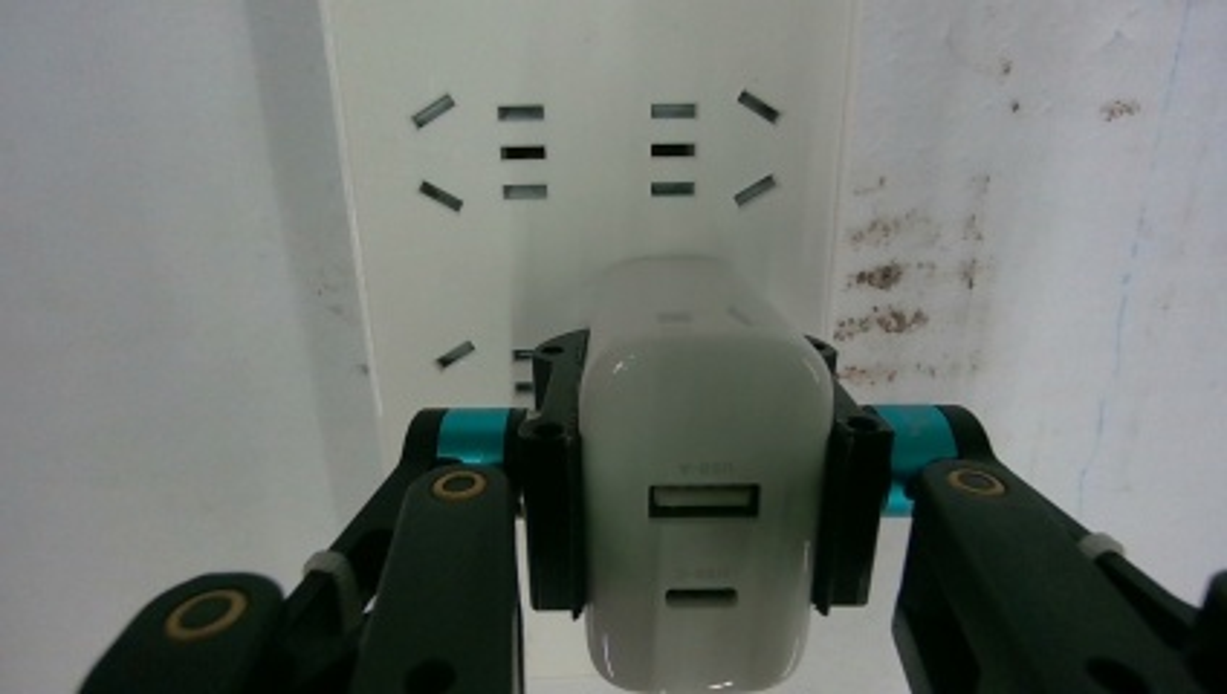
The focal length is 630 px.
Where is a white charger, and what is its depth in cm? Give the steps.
Position in the image: (704, 386)
Opposite edges: (586, 474), (820, 474)
Size in the image = 820 - 586 = 234 px
Physical size ≈ 2.9 cm
Distance from the camera = focal length · physical size / size in the image = 630 · 2.9 / 234 = 7.8 cm
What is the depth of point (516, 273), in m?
0.112
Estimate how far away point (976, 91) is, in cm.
13.3
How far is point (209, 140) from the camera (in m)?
0.129
